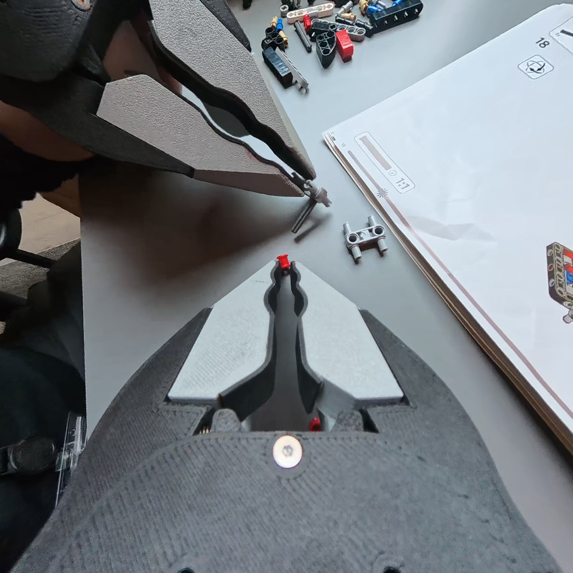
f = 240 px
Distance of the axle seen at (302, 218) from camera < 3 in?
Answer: No.
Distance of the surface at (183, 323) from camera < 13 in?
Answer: Yes.
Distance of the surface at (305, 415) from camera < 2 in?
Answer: No.
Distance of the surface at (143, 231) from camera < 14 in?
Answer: Yes.
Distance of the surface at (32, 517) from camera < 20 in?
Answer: Yes.
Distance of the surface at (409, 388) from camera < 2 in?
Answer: No.
